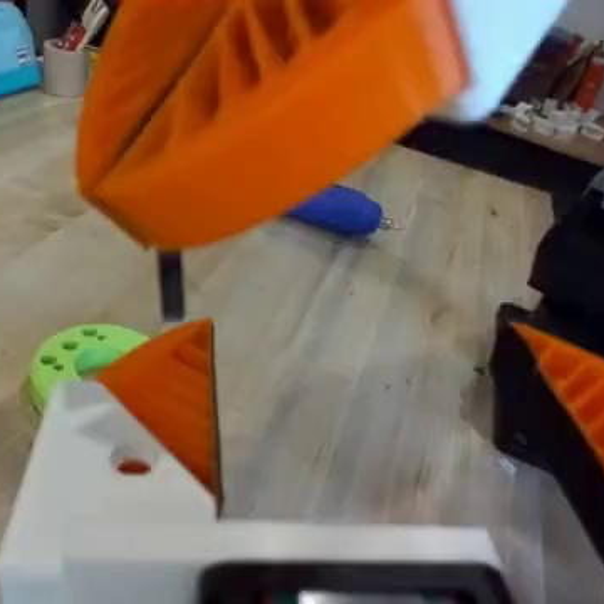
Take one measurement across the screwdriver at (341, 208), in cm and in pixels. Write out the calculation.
Real size ≈ 4.9 cm
Endpoints: (332, 235), (348, 189)
Size in the image = sqrt((348 - 332)^2 + (235 - 189)^2) = 49 px
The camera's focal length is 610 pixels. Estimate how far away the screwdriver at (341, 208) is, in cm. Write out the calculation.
Distance from the camera = focal length * real size / size in the image = 610 * 4.9 / 49 = 61.0 cm
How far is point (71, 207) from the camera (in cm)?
57.8
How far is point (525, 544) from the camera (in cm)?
35.0
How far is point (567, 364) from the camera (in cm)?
14.0
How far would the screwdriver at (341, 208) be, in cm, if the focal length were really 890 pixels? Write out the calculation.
Distance from the camera = focal length * real size / size in the image = 890 * 4.9 / 49 = 89.0 cm
